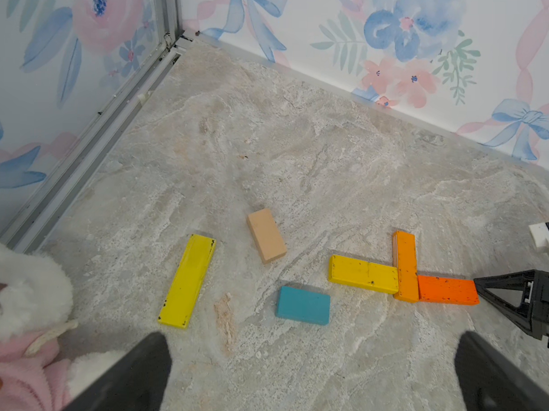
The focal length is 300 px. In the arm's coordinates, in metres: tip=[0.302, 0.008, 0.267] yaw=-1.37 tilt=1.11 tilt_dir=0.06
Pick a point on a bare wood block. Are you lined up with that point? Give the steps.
Bare wood block: at (266, 236)
Going straight down, the gripper lands at: (240, 383)
Offset right in the picture ≈ 0.009 m
Offset up in the picture ≈ 0.138 m
Picture right, in the arm's axes = (cos(yaw), sin(yaw)) = (cos(-1.37), sin(-1.37)) = (0.199, -0.980)
Picture up, in the arm's axes = (-sin(yaw), cos(yaw)) = (0.980, 0.199)
Move = offset right × picture right + offset up × picture up = 0.009 × (0.199, -0.980) + 0.138 × (0.980, 0.199) = (0.137, 0.019) m
Target = tip + move = (0.302, 0.008) + (0.137, 0.019) = (0.439, 0.027) m
Length of the move = √(0.137² + 0.019²) = 0.138 m
Lined up (within 0.02 m)? 0.138 ≥ 0.02, so no
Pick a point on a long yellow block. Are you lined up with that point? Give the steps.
Long yellow block: at (188, 279)
Going straight down, the gripper lands at: (240, 383)
Offset right in the picture ≈ -0.069 m
Offset up in the picture ≈ 0.084 m
Picture right, in the arm's axes = (cos(yaw), sin(yaw)) = (cos(-1.37), sin(-1.37)) = (0.199, -0.980)
Picture up, in the arm's axes = (-sin(yaw), cos(yaw)) = (0.980, 0.199)
Move = offset right × picture right + offset up × picture up = -0.069 × (0.199, -0.980) + 0.084 × (0.980, 0.199) = (0.069, 0.084) m
Target = tip + move = (0.302, 0.008) + (0.069, 0.084) = (0.371, 0.092) m
Length of the move = √(0.069² + 0.084²) = 0.109 m
Lined up (within 0.02 m)? 0.109 ≥ 0.02, so no
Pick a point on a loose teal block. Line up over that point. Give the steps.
Loose teal block: at (303, 306)
Going straight down, the gripper lands at: (240, 383)
Offset right in the picture ≈ 0.057 m
Offset up in the picture ≈ 0.067 m
Picture right, in the arm's axes = (cos(yaw), sin(yaw)) = (cos(-1.37), sin(-1.37)) = (0.199, -0.980)
Picture up, in the arm's axes = (-sin(yaw), cos(yaw)) = (0.980, 0.199)
Move = offset right × picture right + offset up × picture up = 0.057 × (0.199, -0.980) + 0.067 × (0.980, 0.199) = (0.077, -0.043) m
Target = tip + move = (0.302, 0.008) + (0.077, -0.043) = (0.379, -0.035) m
Length of the move = √(0.077² + (-0.043)²) = 0.088 m
Lined up already (within 0.02 m)? 0.088 ≥ 0.02, so no
